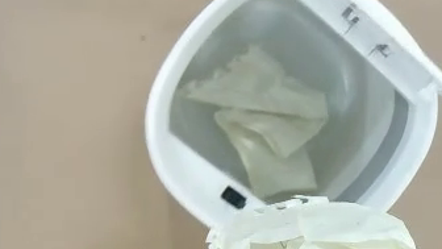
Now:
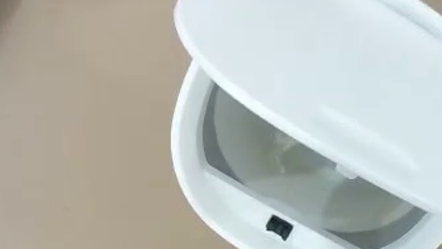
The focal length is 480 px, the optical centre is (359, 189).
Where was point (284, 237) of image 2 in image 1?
[238, 207]
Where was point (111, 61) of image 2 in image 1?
[37, 36]
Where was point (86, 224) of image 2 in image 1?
out of view
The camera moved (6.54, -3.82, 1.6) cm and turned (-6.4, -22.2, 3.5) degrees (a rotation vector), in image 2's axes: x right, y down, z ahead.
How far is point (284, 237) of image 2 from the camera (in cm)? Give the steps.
Match in image 1: (238, 207)
Lens distortion: small
Corrected for the turn = (238, 207) rotated by (6.4, 22.2, -3.5) degrees = (427, 154)
Parallax in x = 427 - 284 = 143 px
Pixels from centre = 427 - 359 = 68 px
Depth = (focal length * move right - pixels from centre * move ahead) / parallax = (480 * 6.54 - 68 * 1.6) / 143 = (3139.2 - 108.8) / 143 = 3030.4 / 143 = 21.2 cm
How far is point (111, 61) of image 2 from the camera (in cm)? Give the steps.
Match in image 1: (37, 36)
Lens distortion: too large to triangulate
Depth by eye: about 31.4 cm
